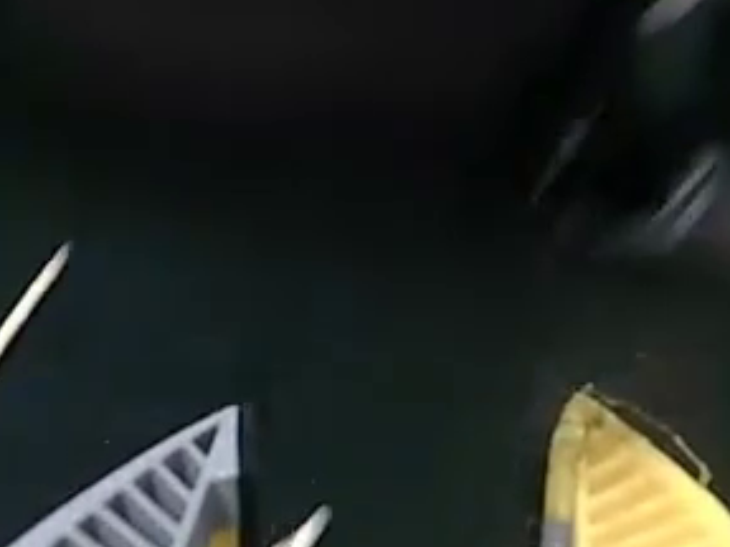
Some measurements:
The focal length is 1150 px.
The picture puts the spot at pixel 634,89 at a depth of 812 mm.
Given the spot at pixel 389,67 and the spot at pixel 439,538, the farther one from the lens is the spot at pixel 389,67.
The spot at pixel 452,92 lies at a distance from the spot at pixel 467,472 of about 281 mm.
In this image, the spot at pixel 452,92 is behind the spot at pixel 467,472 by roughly 222 mm.
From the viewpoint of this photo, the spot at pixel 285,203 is 498 mm away.
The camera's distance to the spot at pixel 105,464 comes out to 390 mm.
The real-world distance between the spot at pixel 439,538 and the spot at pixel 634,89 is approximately 499 mm.
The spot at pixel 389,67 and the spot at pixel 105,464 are 305 mm apart.
